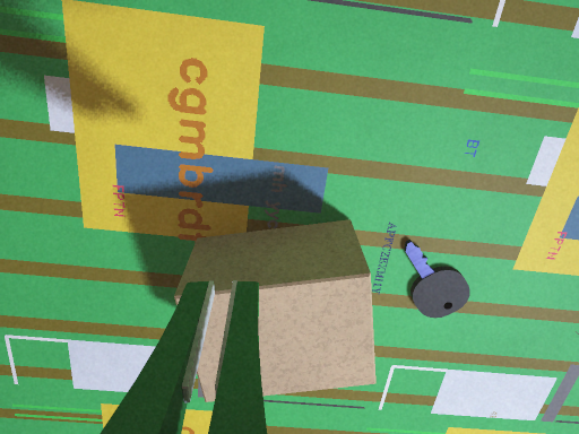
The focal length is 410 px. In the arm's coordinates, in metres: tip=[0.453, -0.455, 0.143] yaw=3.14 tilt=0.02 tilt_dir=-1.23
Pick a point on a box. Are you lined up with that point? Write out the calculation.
Box: at (294, 305)
Spot straight below the gripper: (243, 196)
Gap right in the picture ≈ 0.019 m
Gap up in the picture ≈ -0.023 m
Picture right, in the arm's axes = (cos(yaw), sin(yaw)) = (cos(3.14), sin(3.14)) = (-1.000, 0.002)
Picture up, in the arm's axes = (-sin(yaw), cos(yaw)) = (-0.002, -1.000)
Move = gap right × picture right + gap up × picture up = 0.019 × (-1.000, 0.002) + (-0.023) × (-0.002, -1.000) = (-0.019, 0.023) m
Target = tip + move = (0.453, -0.455) + (-0.019, 0.023) = (0.434, -0.432) m
Distance to move = √((-0.019)² + 0.023²) = 0.030 m
Lined up (within 0.02 m)? 0.030 ≥ 0.02, so no
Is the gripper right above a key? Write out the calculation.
Key: at (435, 286)
Spot straight below the gripper: (243, 196)
Gap right in the picture ≈ 0.084 m
Gap up in the picture ≈ -0.043 m
Picture right, in the arm's axes = (cos(yaw), sin(yaw)) = (cos(3.14), sin(3.14)) = (-1.000, 0.002)
Picture up, in the arm's axes = (-sin(yaw), cos(yaw)) = (-0.002, -1.000)
Move = gap right × picture right + gap up × picture up = 0.084 × (-1.000, 0.002) + (-0.043) × (-0.002, -1.000) = (-0.084, 0.043) m
Target = tip + move = (0.453, -0.455) + (-0.084, 0.043) = (0.369, -0.412) m
Distance to move = √((-0.084)² + 0.043²) = 0.094 m
Lined up (within 0.02 m)? 0.094 ≥ 0.02, so no
